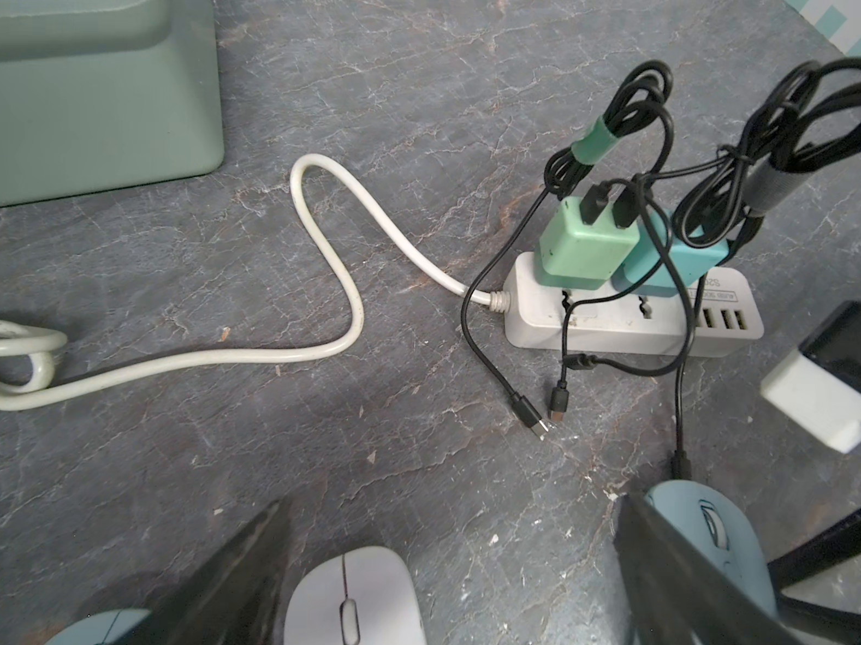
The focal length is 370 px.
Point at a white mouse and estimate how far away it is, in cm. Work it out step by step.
Position in the image: (354, 612)
Edge pixels: (290, 600), (416, 600)
Span in the image = 416 − 290 = 126 px
Physical span ≈ 5.4 cm
Distance from the camera = focal length × physical span / span in the image = 370 × 5.4 / 126 = 15.9 cm
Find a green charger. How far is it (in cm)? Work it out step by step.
Position in the image: (591, 237)
Edge pixels: (551, 219), (616, 270)
Span in the image = √((616 − 551)² + (270 − 219)²) = 83 px
Physical span ≈ 4.4 cm
Distance from the camera = focal length × physical span / span in the image = 370 × 4.4 / 83 = 19.6 cm
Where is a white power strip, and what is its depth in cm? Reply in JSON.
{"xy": [638, 323], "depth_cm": 21.6}
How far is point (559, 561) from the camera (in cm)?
18.7
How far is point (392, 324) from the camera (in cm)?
22.9
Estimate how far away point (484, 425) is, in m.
0.211
